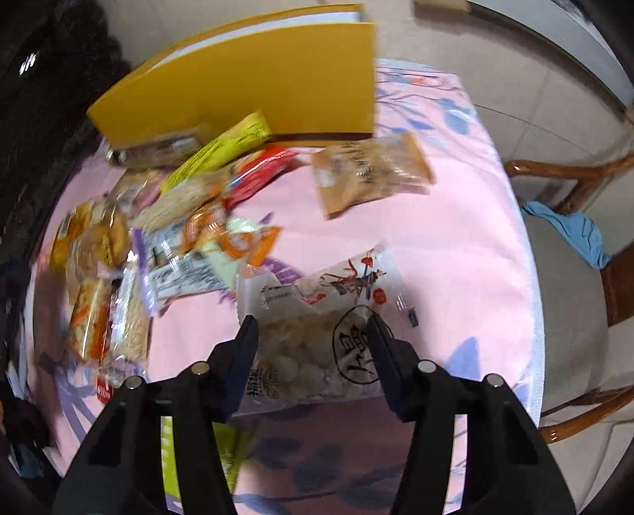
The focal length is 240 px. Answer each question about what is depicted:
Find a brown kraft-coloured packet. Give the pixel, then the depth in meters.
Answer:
[368,170], 0.163 meters

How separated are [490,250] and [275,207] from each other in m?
0.174

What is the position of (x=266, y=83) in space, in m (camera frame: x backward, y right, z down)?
(-0.152, -0.038, -0.138)

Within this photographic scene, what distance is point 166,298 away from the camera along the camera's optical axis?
15.4 cm

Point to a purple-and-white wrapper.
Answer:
[174, 269]

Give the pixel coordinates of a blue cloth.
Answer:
(571, 234)

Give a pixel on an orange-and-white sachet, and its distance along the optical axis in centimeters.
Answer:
(237, 237), 15.9 centimeters

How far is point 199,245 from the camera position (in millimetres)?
144

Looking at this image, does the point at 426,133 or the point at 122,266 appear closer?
the point at 122,266

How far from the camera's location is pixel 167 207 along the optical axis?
17.5 centimetres

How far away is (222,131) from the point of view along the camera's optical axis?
7.89 inches

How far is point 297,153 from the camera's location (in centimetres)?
18.6

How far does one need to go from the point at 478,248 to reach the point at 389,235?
71 millimetres

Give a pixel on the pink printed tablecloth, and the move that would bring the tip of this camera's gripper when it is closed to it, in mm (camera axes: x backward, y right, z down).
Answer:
[436, 237], offset (-34, 88, -53)

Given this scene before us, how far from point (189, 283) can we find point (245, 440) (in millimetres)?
113

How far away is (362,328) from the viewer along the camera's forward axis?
0.120 m

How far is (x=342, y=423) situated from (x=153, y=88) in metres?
0.305

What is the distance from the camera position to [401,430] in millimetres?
112

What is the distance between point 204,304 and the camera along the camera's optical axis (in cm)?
16.3

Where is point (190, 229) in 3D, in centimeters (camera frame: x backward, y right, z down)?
(-14.2, -8.0, -1.9)

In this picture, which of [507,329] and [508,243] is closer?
[507,329]

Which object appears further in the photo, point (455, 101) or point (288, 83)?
point (455, 101)
